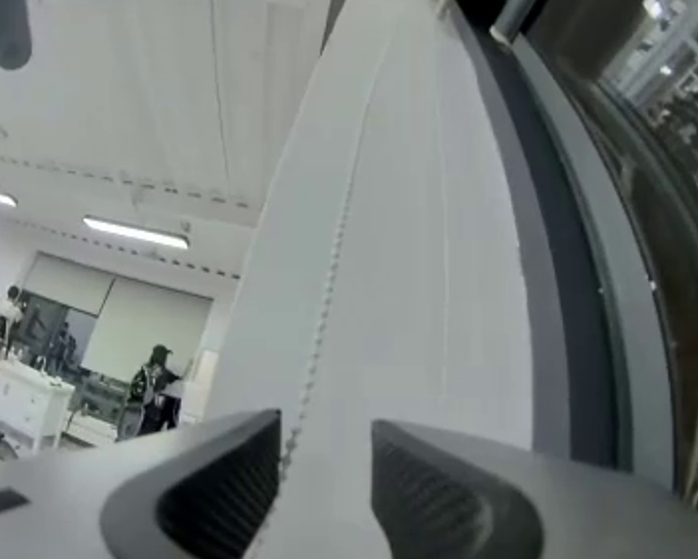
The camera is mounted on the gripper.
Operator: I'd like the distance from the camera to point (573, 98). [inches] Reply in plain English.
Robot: The distance from the camera to point (573, 98) is 10.2 inches.
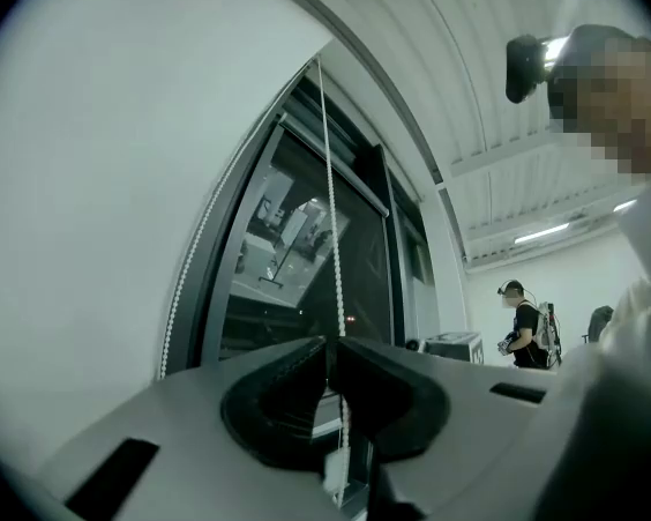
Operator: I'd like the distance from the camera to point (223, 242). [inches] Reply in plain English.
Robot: The distance from the camera to point (223, 242) is 12.1 inches.
